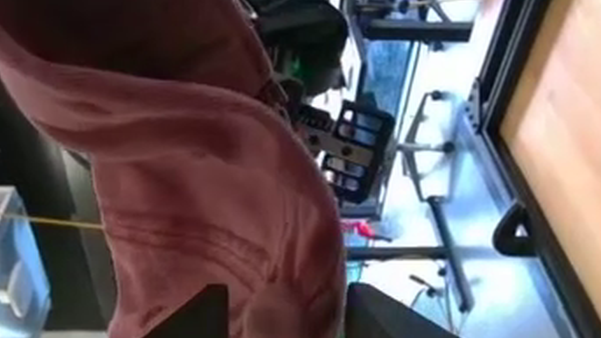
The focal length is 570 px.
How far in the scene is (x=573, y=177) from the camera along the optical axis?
2.182 ft

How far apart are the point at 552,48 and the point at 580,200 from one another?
18.9cm

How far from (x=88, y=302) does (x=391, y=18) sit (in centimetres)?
313.4

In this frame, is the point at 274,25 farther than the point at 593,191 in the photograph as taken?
No

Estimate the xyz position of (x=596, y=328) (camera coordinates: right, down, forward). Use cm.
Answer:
(30.0, 16.4, 60.1)

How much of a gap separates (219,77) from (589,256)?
605 mm

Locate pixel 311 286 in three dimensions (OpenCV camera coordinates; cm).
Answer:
(0.2, 2.3, 11.1)

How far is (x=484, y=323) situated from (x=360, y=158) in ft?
9.274

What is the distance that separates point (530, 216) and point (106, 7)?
68.3cm

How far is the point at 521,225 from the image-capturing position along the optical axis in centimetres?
74.2

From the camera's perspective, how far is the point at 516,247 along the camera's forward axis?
0.755m

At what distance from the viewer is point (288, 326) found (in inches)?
4.37

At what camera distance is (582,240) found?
2.107 feet

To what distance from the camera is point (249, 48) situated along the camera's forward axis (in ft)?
0.437

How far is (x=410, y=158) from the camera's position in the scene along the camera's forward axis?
3.819 meters

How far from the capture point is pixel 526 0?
29.45 inches

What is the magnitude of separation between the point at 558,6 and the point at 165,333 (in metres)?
0.733

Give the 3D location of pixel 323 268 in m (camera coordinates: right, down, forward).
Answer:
(0.004, 0.020, 0.111)

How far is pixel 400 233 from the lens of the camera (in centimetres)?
401.3
